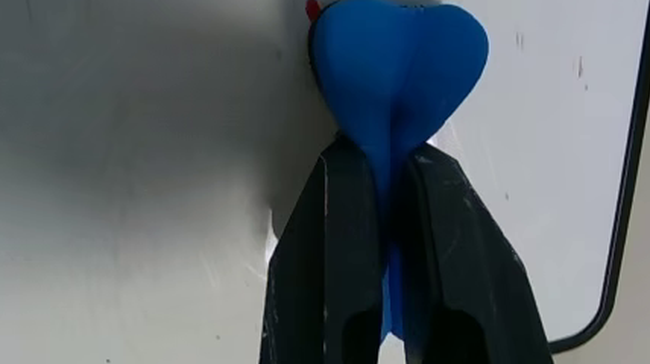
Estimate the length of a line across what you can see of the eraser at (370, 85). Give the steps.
Physical size: about 3.0 cm
Edges: (310, 47), (438, 128)
Size in the image = sqrt((438 - 310)^2 + (128 - 47)^2) = 151 px
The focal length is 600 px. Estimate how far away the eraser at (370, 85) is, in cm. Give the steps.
Depth = focal length * physical size / size in the image = 600 * 3.0 / 151 = 11.9 cm
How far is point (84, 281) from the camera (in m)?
0.128
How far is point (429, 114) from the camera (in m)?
0.119
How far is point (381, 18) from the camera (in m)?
0.118
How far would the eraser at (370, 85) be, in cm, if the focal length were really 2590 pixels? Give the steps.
Depth = focal length * physical size / size in the image = 2590 * 3.0 / 151 = 51.5 cm
